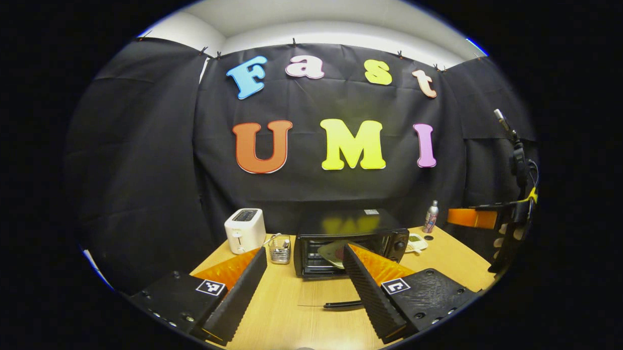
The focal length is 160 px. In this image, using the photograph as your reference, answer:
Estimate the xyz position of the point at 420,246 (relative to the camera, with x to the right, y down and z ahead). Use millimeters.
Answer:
(458, 328, 495)

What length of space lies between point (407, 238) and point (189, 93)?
1181mm

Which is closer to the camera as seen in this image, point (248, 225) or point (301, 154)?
point (248, 225)

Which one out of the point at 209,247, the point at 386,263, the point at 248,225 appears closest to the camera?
the point at 386,263

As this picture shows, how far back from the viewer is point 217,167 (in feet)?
2.431

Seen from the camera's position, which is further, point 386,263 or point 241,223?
point 241,223

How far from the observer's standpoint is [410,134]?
78.8 cm

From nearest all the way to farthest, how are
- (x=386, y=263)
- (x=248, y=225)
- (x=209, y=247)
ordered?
(x=386, y=263)
(x=248, y=225)
(x=209, y=247)

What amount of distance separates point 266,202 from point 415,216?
0.866m

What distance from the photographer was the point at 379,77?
79.0 cm

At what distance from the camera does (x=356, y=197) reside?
0.781m

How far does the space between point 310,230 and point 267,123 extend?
0.647m

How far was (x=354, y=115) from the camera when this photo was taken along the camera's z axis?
80.1cm

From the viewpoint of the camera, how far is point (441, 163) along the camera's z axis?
2.567ft

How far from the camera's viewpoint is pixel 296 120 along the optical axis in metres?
0.791

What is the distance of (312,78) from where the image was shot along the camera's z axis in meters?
0.779

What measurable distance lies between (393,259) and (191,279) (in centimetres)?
50.3

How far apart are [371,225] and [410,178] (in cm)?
54.0

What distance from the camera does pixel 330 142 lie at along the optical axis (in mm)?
791

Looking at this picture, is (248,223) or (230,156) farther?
(230,156)

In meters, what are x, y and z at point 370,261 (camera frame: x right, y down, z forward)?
(0.048, 0.077, 0.104)

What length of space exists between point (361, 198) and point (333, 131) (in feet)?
1.344

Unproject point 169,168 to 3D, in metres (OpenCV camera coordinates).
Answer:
(-0.641, -0.040, 0.514)
